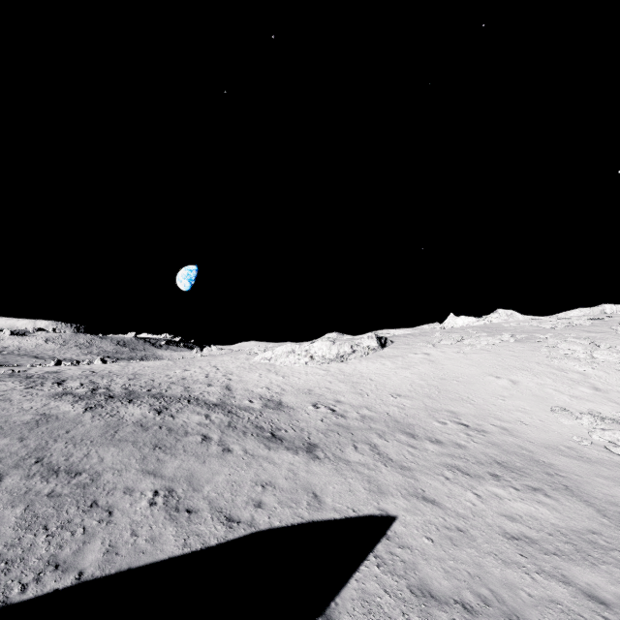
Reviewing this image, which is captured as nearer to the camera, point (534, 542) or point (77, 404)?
point (534, 542)

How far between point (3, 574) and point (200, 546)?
3.92m

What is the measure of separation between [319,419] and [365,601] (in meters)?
11.4

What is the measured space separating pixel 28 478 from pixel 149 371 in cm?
2595

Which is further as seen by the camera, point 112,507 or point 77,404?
point 77,404

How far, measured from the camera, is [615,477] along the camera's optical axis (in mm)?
12617

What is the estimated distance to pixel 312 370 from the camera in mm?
30750

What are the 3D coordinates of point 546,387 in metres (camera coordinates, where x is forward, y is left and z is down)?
(21.70, -16.58, 5.39)

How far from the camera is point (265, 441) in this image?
14.8 meters

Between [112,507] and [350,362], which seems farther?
[350,362]

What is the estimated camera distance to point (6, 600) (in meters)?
6.00

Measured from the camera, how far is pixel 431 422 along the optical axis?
17922 millimetres

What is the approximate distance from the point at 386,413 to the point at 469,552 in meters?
10.8

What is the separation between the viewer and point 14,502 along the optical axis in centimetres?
870

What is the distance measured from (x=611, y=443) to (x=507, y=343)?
1678cm

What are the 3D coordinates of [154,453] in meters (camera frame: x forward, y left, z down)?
(12.44, 6.24, 5.77)

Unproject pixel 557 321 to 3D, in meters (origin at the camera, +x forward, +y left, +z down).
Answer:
(37.47, -29.92, 1.35)

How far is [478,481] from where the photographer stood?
12.3 meters

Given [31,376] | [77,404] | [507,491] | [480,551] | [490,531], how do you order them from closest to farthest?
[480,551] → [490,531] → [507,491] → [77,404] → [31,376]

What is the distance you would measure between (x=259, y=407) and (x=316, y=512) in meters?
10.7

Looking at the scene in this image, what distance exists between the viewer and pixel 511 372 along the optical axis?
80.7ft

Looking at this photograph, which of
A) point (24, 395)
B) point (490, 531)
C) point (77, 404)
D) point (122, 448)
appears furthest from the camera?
point (24, 395)

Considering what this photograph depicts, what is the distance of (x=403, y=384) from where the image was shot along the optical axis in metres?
24.6
